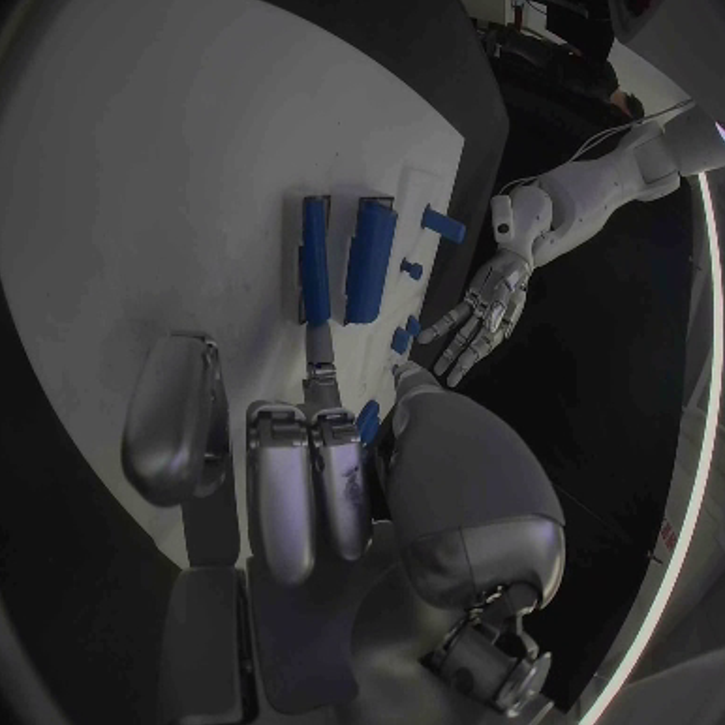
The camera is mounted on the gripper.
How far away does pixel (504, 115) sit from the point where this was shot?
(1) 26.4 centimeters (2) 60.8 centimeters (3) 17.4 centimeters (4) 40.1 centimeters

(4) 40.1 centimeters

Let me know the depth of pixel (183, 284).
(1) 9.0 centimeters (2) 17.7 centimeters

(1) 9.0 centimeters

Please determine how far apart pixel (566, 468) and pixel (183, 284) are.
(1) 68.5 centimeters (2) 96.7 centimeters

(2) 96.7 centimeters

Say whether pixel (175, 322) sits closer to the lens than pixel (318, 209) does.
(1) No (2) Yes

(2) Yes

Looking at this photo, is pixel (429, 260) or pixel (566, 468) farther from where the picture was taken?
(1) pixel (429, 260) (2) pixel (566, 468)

(2) pixel (566, 468)

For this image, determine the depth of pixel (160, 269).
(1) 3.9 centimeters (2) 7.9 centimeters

(2) 7.9 centimeters

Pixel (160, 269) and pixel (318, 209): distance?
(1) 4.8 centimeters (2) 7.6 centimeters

(2) 7.6 centimeters

